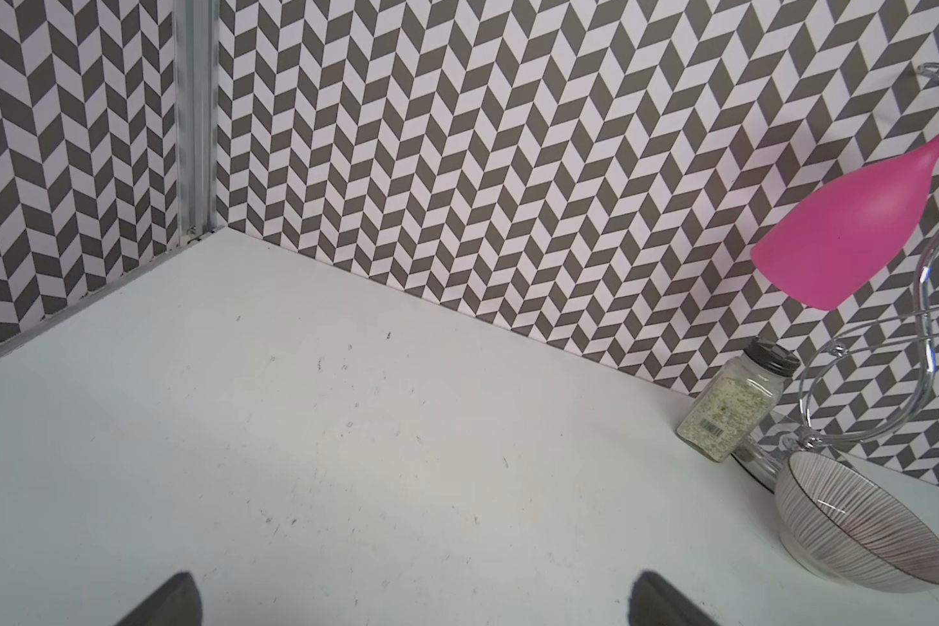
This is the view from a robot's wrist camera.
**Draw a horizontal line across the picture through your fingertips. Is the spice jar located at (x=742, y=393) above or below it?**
The spice jar located at (x=742, y=393) appears above the fingertips in the picture.

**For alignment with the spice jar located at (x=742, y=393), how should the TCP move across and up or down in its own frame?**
You'd move 31.8 centimeters to the right and 12.8 centimeters down.

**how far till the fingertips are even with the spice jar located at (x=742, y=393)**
About 28.4 centimeters.

